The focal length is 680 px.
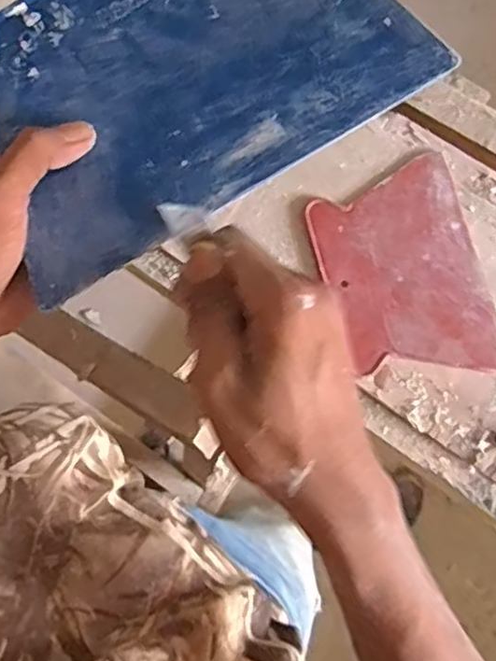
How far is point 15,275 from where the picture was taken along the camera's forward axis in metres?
0.319

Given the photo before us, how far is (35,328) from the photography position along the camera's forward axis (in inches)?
23.00

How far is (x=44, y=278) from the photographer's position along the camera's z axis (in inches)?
12.27

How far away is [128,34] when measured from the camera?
30.9 centimetres

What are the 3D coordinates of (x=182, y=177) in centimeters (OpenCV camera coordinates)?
(-3.0, -7.1, 30.6)

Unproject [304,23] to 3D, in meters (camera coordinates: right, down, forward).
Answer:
(0.027, -0.144, 0.300)

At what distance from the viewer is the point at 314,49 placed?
0.299 metres

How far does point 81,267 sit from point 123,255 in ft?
0.067

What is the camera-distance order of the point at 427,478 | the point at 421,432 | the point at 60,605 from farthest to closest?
the point at 427,478 → the point at 421,432 → the point at 60,605

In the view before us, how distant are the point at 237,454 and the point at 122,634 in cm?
13.3

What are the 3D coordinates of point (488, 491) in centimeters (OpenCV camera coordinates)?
(16.8, 10.8, 51.3)

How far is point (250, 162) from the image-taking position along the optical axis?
30.3 cm

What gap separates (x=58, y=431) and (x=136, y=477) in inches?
2.58

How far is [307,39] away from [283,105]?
0.109 ft

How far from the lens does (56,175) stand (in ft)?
1.024

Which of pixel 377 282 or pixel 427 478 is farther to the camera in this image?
pixel 427 478

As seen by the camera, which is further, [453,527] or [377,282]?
[453,527]

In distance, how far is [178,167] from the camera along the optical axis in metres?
0.306

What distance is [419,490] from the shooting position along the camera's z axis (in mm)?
1446

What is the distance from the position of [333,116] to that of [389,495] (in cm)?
17.0

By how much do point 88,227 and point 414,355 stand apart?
288 mm

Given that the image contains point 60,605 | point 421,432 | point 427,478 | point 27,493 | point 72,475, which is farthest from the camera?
point 427,478

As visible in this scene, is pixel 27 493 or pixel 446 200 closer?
pixel 27 493
